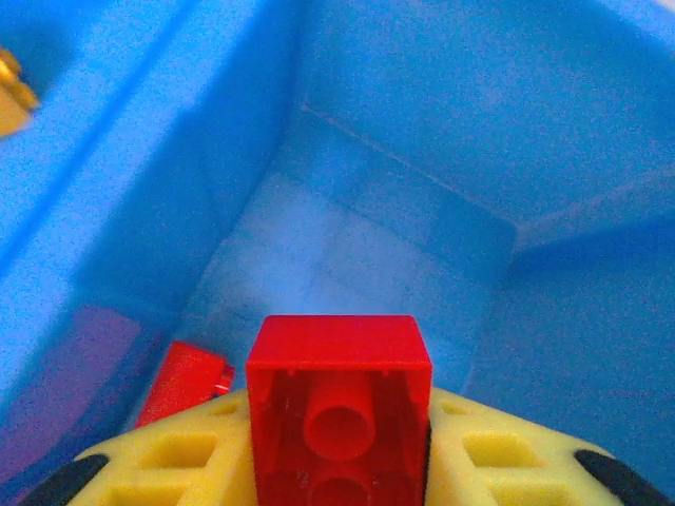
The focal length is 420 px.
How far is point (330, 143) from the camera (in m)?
0.20
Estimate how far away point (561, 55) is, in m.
0.12
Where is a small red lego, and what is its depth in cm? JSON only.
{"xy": [341, 384], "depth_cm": 7.0}
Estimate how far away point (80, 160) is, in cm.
7.0
